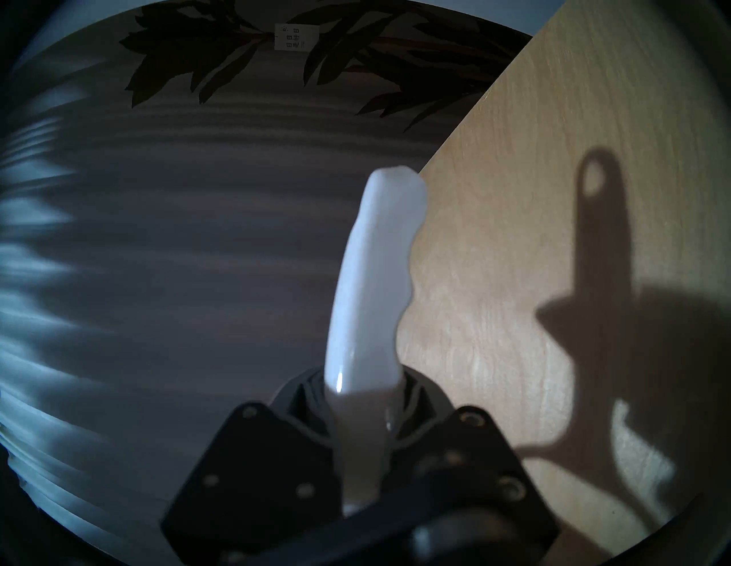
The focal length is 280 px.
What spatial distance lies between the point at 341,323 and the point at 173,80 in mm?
1330

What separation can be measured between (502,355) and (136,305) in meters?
1.160

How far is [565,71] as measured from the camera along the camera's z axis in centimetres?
11.0

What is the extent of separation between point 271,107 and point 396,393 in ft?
3.666

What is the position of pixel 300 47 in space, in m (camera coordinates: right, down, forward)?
(-0.170, -0.655, 0.690)

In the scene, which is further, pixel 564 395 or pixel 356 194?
pixel 356 194

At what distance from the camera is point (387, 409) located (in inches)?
3.16

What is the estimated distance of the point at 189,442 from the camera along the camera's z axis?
0.921 meters

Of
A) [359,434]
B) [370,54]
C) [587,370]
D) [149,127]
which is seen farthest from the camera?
[149,127]

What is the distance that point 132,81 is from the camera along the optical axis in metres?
0.636

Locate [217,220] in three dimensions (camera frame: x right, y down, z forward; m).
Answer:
(-0.490, -0.205, 0.912)

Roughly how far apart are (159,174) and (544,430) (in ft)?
3.932

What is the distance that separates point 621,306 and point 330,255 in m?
0.897

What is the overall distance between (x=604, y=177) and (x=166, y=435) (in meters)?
1.322

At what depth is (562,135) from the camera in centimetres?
11.9

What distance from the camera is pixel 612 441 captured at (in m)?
0.082

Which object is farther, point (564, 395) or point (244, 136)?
point (244, 136)

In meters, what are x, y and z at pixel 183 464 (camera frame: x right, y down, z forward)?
(-0.675, 0.694, 0.913)

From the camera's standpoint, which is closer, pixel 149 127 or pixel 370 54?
pixel 370 54

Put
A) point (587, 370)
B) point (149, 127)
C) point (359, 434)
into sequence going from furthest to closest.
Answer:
point (149, 127)
point (587, 370)
point (359, 434)

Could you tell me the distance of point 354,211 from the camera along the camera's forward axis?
0.959m

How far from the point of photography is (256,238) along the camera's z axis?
3.041 ft

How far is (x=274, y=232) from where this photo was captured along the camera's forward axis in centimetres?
93.3
